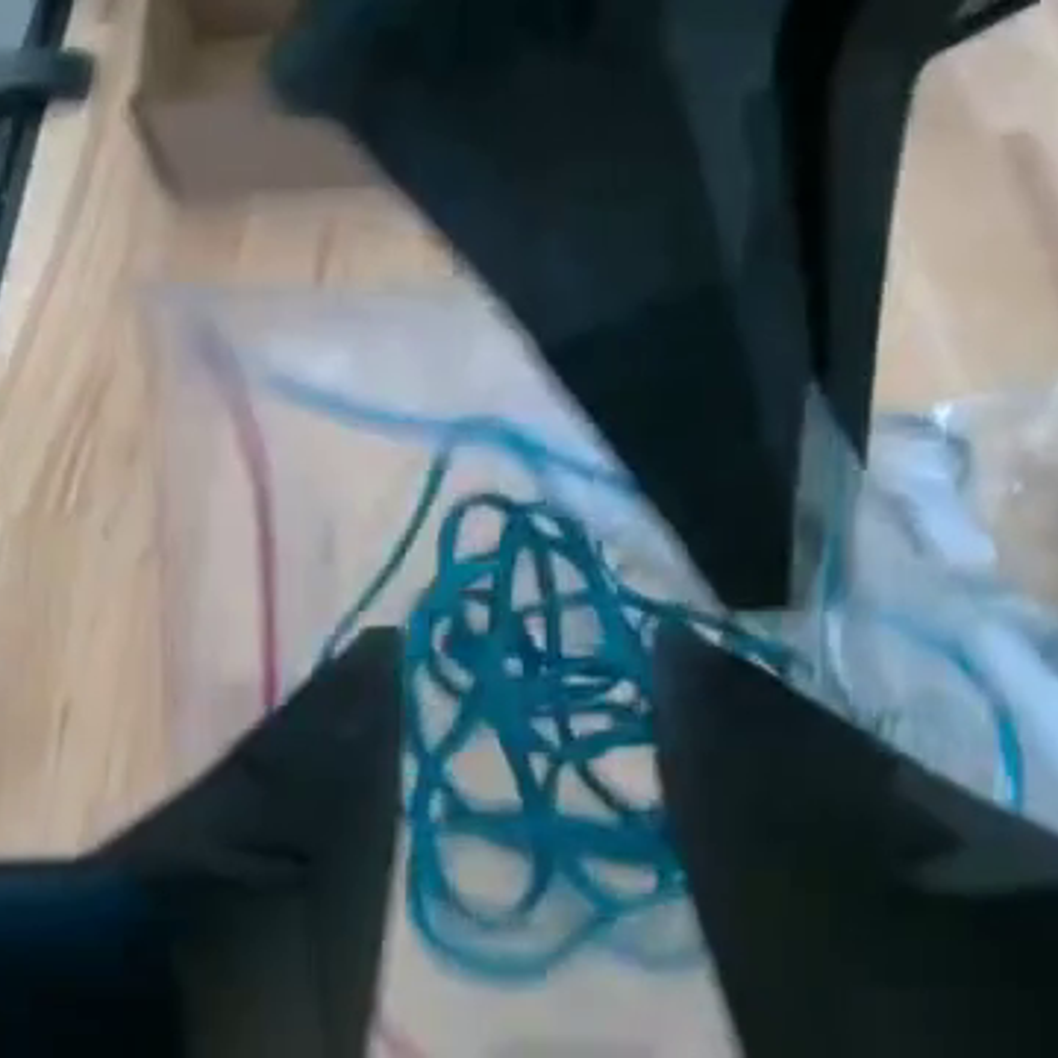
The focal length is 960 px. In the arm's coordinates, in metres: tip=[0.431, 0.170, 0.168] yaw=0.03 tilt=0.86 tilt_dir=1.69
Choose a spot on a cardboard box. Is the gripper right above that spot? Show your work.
Cardboard box: at (233, 148)
Going straight down, the gripper lands at: (556, 899)
Gap right in the image: about -0.112 m
Gap up in the image: about 0.274 m
Image right, in the arm's axes = (cos(yaw), sin(yaw)) = (cos(0.03), sin(0.03)) = (1.000, 0.030)
Image up, in the arm's axes = (-sin(yaw), cos(yaw)) = (-0.030, 1.000)
Move = gap right * image right + gap up * image up = -0.112 * (1.000, 0.030) + 0.274 * (-0.030, 1.000) = (-0.120, 0.271) m
Target = tip + move = (0.431, 0.170) + (-0.120, 0.271) = (0.311, 0.441) m
Distance to move = sqrt((-0.120)^2 + 0.271^2) = 0.296 m
Lined up (within 0.02 m)? 0.296 >= 0.02, so no
